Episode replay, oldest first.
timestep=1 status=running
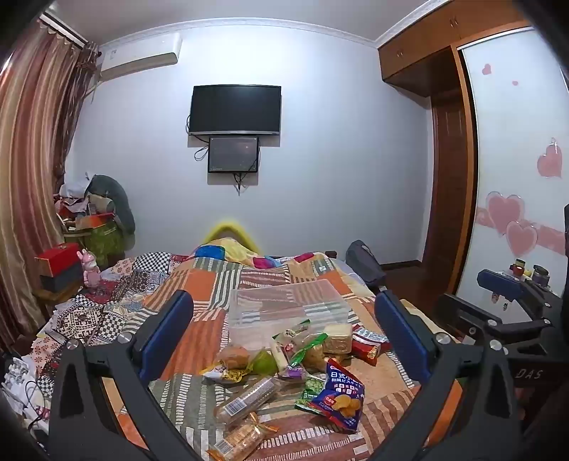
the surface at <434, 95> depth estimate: 1.656 meters.
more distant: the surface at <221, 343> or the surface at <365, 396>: The surface at <221, 343>.
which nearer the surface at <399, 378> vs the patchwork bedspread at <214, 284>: The surface at <399, 378>.
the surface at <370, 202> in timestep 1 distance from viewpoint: 1.951 meters.
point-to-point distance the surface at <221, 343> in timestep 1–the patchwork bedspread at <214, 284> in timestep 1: 0.385 meters.
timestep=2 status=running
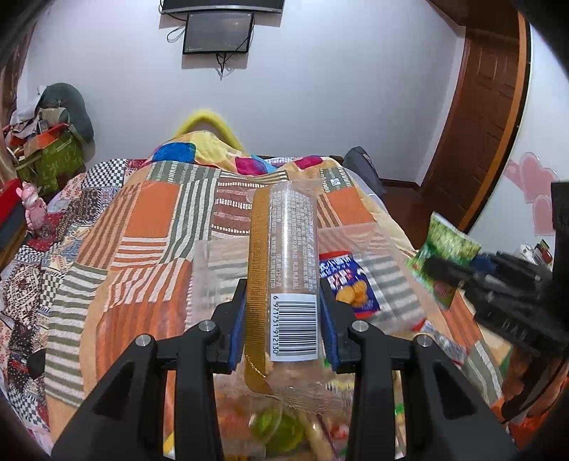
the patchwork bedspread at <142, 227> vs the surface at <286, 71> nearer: The patchwork bedspread at <142, 227>.
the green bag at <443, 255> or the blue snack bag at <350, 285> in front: The green bag.
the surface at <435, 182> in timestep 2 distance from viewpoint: 1.760 meters.
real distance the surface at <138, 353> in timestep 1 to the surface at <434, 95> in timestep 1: 2.812 meters.
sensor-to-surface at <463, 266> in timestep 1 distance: 1.029 meters.
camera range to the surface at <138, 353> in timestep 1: 0.062 meters.
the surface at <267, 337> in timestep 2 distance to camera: 0.088 meters.
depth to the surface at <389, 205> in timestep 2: 1.685 meters.
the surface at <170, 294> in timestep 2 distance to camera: 0.259 meters.
